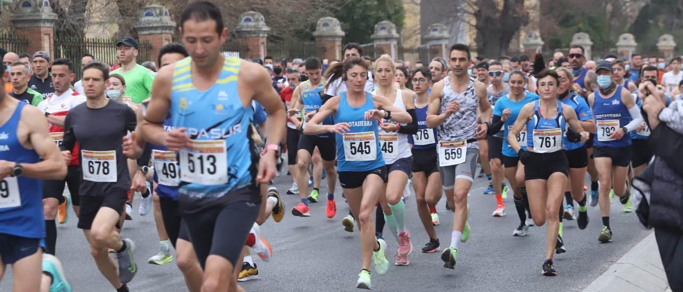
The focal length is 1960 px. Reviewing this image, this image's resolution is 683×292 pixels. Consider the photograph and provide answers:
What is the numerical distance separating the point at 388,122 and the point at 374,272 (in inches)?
54.3

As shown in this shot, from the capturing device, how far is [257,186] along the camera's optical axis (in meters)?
10.3

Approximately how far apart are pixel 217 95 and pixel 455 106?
7752mm

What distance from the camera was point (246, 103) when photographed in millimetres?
10227

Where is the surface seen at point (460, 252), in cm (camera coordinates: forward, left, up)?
(1916, -116, -104)

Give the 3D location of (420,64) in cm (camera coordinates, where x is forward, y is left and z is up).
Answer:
(2795, -113, 117)

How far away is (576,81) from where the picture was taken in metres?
29.0

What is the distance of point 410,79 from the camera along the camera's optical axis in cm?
2431

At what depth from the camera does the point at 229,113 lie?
396 inches

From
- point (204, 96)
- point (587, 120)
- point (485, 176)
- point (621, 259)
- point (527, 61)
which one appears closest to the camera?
point (204, 96)

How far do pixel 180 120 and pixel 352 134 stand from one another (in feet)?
20.3

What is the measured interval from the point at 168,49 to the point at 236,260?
16.1 feet

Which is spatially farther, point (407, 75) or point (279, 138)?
point (407, 75)

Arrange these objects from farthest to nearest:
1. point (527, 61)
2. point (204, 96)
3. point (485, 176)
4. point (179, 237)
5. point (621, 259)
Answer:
point (527, 61), point (485, 176), point (621, 259), point (179, 237), point (204, 96)

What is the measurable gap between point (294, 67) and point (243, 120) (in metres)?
24.9

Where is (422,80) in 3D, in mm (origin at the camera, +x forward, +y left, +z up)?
(21125, -876, 704)

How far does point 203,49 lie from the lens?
9.92 meters

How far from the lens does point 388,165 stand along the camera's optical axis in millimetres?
17406

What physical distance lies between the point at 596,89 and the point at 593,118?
3056mm

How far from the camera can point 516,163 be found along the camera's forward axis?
22031 mm

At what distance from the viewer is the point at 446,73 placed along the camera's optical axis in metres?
34.3

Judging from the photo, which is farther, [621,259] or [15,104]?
[621,259]

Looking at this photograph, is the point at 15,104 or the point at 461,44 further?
the point at 461,44
